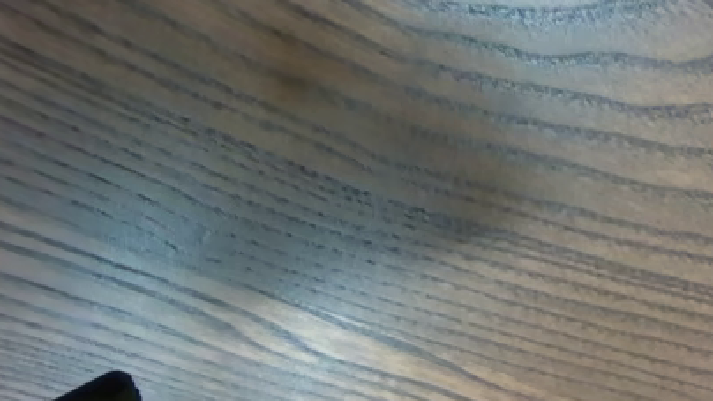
Check: point (540, 357) nearer than 10 cm to camera?
Answer: No
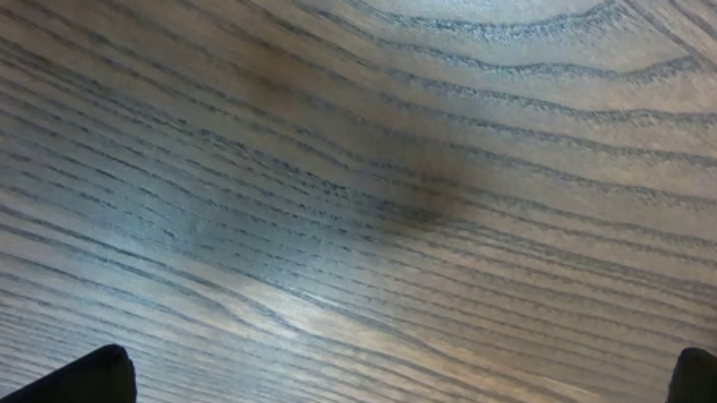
Check: point (623, 373) nearer than 8.4 cm to camera?
Answer: No
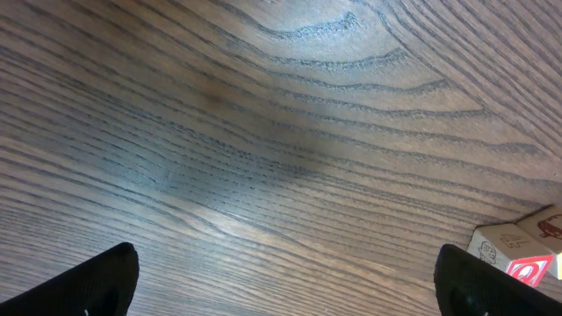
Check: point (253, 19) nearer than 25 cm to camera?
Answer: Yes
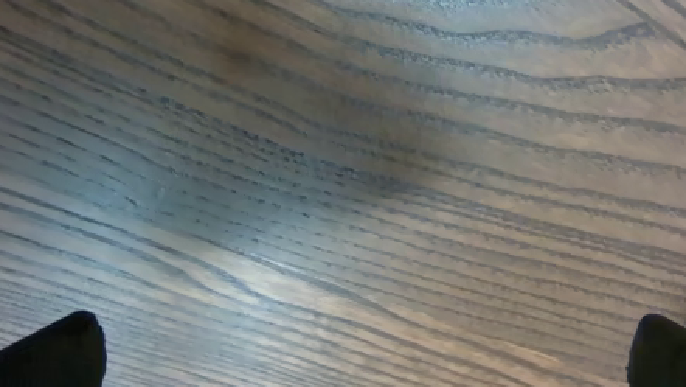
Check: point (256, 255) nearer than 7 cm to camera?
Answer: No
